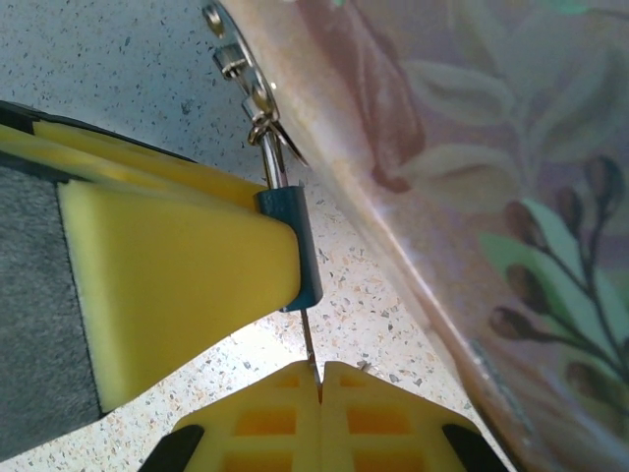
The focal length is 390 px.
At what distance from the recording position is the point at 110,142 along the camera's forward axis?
0.096 meters

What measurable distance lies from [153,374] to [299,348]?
12.3cm

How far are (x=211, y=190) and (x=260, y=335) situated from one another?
0.107 m

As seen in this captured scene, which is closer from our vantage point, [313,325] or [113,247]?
[113,247]

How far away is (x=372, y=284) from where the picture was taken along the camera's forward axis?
164 mm

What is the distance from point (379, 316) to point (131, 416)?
0.155 meters

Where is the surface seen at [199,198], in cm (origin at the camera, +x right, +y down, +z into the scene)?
(-2.0, -0.7, 6.5)

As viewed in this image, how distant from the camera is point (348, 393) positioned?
7.4cm

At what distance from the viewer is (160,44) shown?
0.701 ft

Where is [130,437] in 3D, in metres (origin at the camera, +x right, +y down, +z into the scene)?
(-0.104, 0.110, 0.213)

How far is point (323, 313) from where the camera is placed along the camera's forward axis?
0.564ft

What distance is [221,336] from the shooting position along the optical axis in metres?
0.065

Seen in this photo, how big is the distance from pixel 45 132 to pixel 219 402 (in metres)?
0.072

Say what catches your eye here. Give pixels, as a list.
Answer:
- key (310, 346)

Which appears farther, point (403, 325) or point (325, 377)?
point (403, 325)

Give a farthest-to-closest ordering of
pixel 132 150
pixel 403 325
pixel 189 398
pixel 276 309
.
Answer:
pixel 189 398 → pixel 403 325 → pixel 132 150 → pixel 276 309

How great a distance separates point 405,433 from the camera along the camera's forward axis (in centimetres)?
6.6

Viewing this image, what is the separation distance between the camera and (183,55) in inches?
8.15
